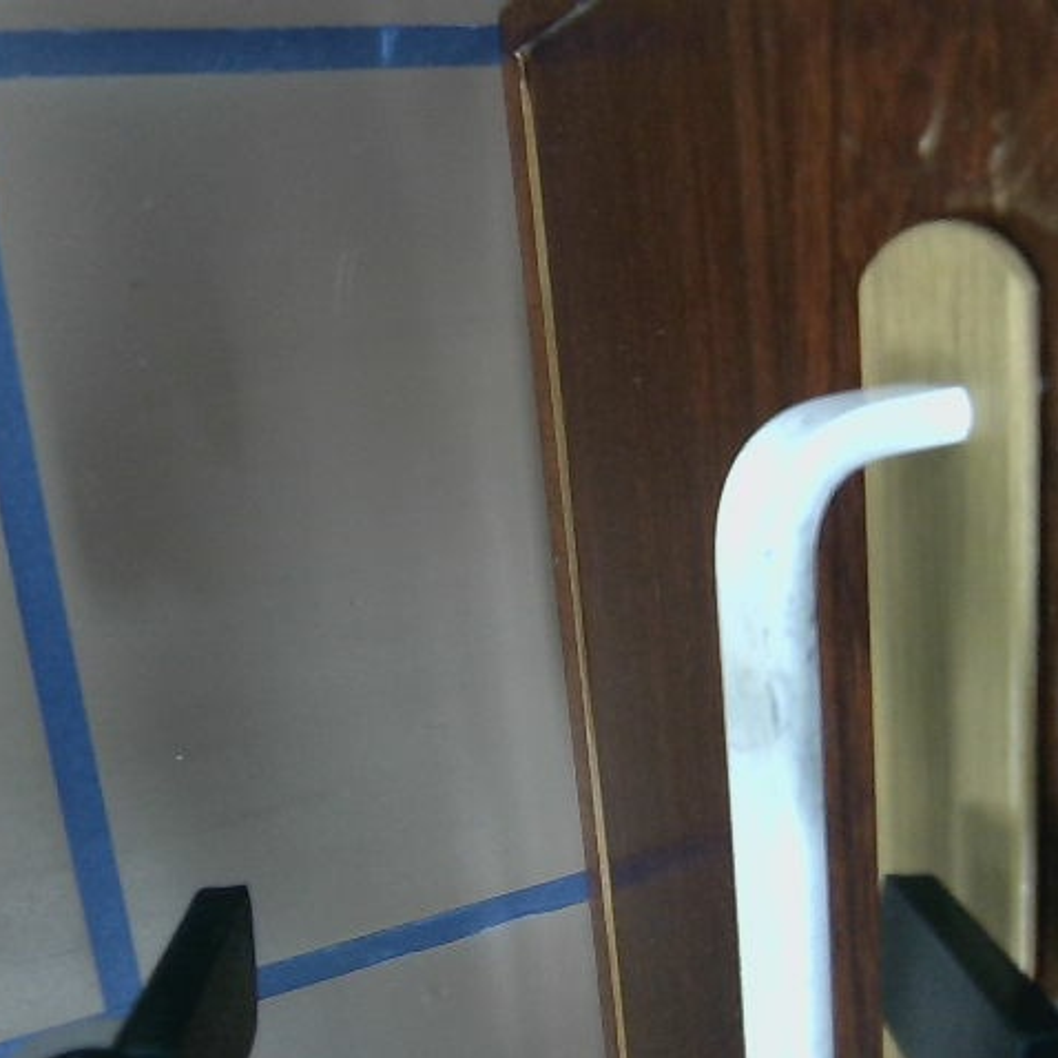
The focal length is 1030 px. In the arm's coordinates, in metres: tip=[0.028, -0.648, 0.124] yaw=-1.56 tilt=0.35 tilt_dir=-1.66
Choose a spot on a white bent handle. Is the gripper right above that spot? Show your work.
White bent handle: pixel (773, 709)
Going straight down, the gripper lands at: (369, 685)
Gap right in the image ≈ 0.016 m
Gap up in the image ≈ 0.038 m (measured parallel to the ground, though from here the point appears below the landing spot)
Image right, in the arm's axes = (cos(yaw), sin(yaw)) = (cos(-1.56), sin(-1.56)) = (0.011, -1.000)
Image up, in the arm's axes = (-sin(yaw), cos(yaw)) = (1.000, 0.011)
Move = gap right · image right + gap up · image up = 0.016 · (0.011, -1.000) + 0.038 · (1.000, 0.011) = (0.038, -0.016) m
Goal = tip + move = (0.028, -0.648) + (0.038, -0.016) = (0.066, -0.664) m
Length of the move = √(0.038² + (-0.016)²) = 0.041 m
Lined up (within 0.02 m)? 0.041 ≥ 0.02, so no
